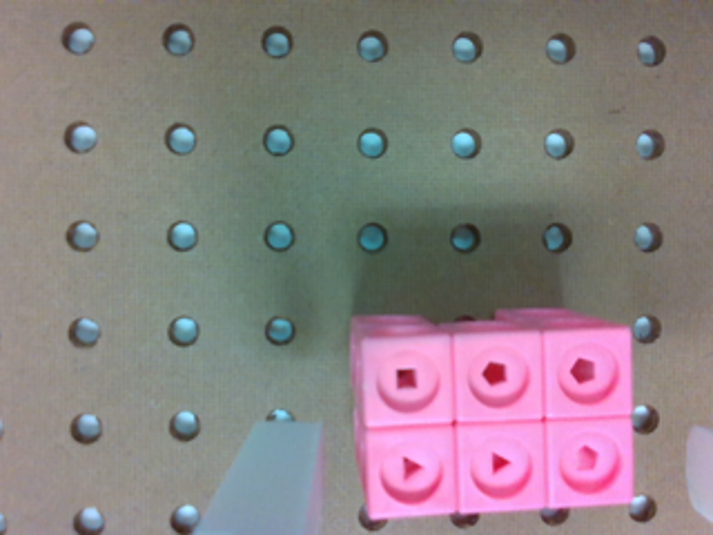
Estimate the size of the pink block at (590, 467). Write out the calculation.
Actual span ≈ 1.9 cm
Endpoints: (589, 421), (591, 505)
Apparent span = √((591 − 589)² + (505 − 421)²) = 84 px
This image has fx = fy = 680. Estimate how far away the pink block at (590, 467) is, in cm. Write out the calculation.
Depth = focal length × actual span ÷ apparent span = 680 × 1.9 ÷ 84 = 15.4 cm
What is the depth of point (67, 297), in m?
0.179
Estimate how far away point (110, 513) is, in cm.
18.3
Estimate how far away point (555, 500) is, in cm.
15.1
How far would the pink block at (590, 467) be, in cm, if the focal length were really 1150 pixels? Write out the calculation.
Depth = focal length × actual span ÷ apparent span = 1150 × 1.9 ÷ 84 = 26.0 cm
